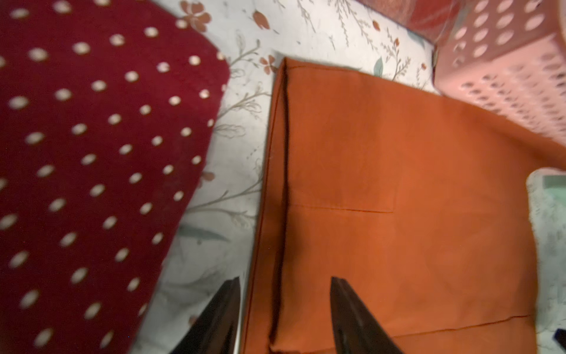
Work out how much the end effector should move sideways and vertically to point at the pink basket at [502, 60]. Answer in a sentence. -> Move 0.174 metres right and 0.094 metres up to align with the pink basket.
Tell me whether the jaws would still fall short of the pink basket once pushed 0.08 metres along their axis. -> Yes.
